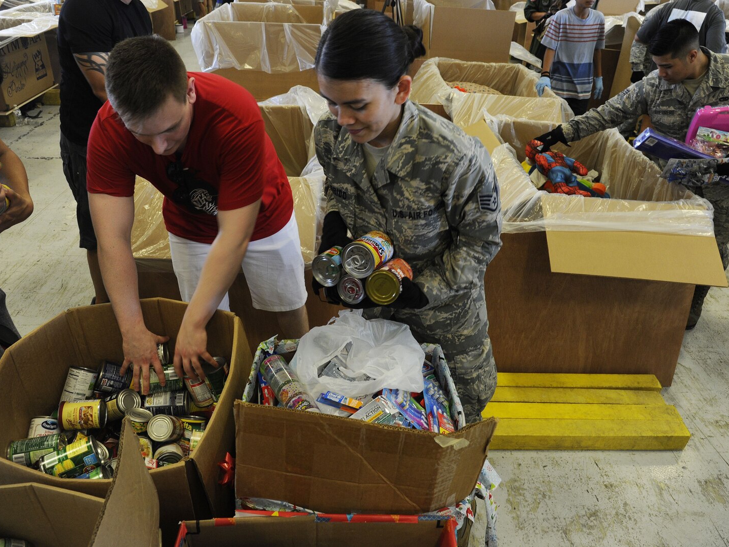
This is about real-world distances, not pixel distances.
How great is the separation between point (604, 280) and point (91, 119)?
83.8 inches

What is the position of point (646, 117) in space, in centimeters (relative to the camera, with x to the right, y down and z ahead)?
(235, -130, 439)

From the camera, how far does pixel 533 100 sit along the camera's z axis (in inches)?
123

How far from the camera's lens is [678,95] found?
2.45m

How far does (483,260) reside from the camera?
1297 millimetres

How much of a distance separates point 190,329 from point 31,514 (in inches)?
19.0

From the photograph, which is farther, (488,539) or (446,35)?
(446,35)

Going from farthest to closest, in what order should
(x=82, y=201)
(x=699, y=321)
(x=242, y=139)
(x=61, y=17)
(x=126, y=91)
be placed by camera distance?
(x=699, y=321), (x=82, y=201), (x=61, y=17), (x=242, y=139), (x=126, y=91)

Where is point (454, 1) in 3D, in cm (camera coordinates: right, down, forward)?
(95, -286, 558)

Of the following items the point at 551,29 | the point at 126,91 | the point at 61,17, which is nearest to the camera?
the point at 126,91

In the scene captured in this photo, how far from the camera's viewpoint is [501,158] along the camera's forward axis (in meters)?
2.36

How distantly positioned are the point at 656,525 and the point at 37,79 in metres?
5.93

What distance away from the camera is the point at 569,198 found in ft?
6.73

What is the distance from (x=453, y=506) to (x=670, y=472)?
143 cm

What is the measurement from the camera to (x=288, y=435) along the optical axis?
3.30 feet

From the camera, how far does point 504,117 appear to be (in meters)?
2.88

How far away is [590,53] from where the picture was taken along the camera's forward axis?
3.88 m

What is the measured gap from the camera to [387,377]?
47.0 inches

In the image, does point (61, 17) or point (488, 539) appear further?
point (61, 17)

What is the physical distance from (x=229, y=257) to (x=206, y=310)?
5.9 inches

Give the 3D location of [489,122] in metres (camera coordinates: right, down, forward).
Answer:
(0.66, -0.79, 2.79)

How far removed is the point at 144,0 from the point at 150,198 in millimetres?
5797

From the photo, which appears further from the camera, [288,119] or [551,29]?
[551,29]
